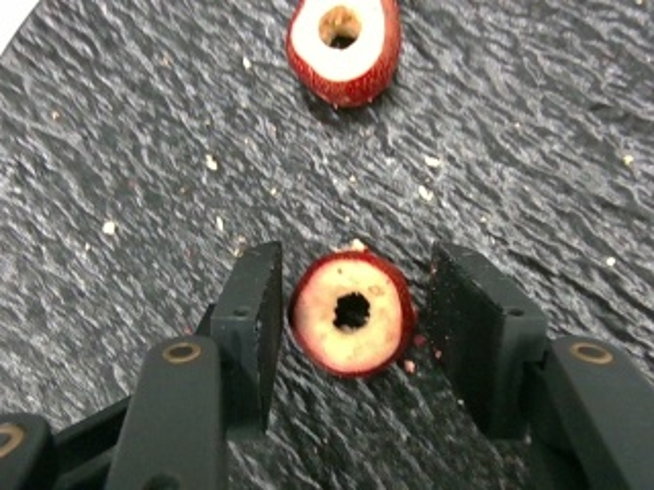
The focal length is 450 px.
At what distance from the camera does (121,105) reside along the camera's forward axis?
0.133m

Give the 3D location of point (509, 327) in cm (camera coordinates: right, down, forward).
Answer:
(2.8, 1.3, 6.9)

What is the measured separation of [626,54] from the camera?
108 millimetres

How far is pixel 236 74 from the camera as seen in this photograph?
0.429ft

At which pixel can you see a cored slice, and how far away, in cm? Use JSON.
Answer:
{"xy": [352, 311], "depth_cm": 10.6}

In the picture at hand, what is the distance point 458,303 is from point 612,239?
2.04 inches

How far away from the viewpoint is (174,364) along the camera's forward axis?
0.215 feet

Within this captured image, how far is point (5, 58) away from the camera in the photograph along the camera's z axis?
12.9cm

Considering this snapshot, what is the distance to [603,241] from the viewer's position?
4.29 inches

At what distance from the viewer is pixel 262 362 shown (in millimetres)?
75

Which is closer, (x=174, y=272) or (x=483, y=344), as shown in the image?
(x=483, y=344)

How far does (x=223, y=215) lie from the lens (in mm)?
130

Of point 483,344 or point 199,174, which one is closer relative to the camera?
point 483,344

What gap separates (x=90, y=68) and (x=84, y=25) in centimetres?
1.3

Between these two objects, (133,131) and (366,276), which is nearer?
(366,276)

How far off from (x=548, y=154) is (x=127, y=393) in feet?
0.435

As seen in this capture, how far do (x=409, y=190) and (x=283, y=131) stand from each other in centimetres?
4.0

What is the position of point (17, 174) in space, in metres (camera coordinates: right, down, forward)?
(-0.094, -0.021, 0.131)
